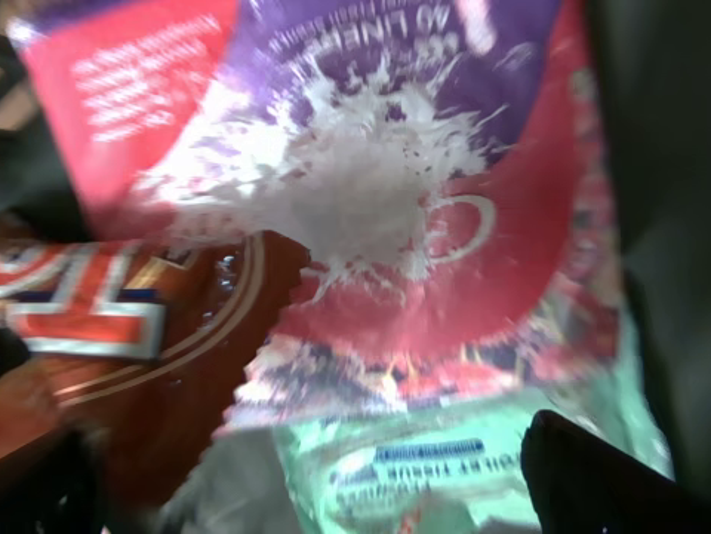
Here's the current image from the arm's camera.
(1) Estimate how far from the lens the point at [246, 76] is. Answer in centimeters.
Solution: 10.9 cm
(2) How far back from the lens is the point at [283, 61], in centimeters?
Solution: 10.7 cm
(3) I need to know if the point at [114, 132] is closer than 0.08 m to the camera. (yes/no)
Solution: no
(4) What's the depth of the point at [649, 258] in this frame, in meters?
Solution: 0.160 m
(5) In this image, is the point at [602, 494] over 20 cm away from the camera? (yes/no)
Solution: no
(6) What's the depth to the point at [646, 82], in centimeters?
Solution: 15.0 cm
